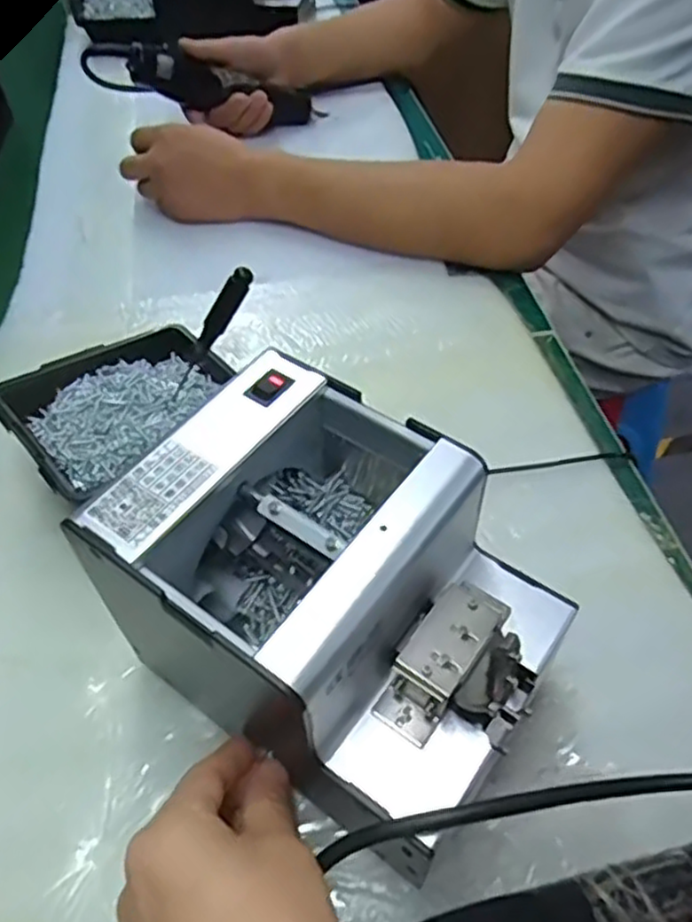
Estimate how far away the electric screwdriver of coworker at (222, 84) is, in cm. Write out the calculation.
Endpoints: (131, 46), (326, 117)
Actual span ≈ 22.1 cm
Span in the image = √((326 - 131)² + (117 - 46)²) = 208 px
Focal length ≈ 710 px
Distance from the camera = focal length · actual span / span in the image = 710 · 22.1 / 208 = 75.4 cm
